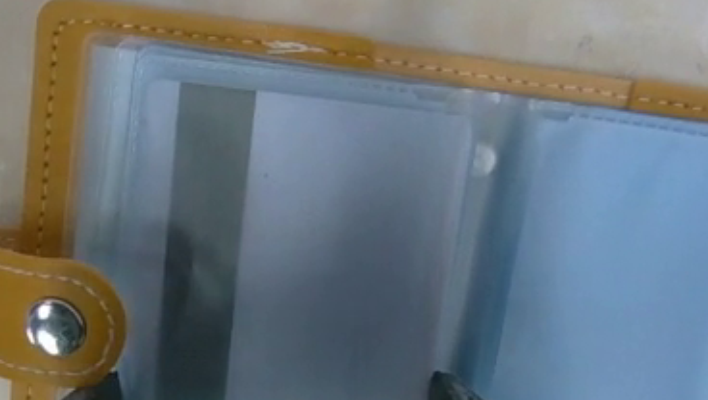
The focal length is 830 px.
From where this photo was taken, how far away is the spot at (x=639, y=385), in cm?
15.1

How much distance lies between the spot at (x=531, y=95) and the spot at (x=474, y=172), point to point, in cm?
1.6

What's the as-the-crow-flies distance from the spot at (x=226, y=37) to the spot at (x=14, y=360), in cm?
6.6

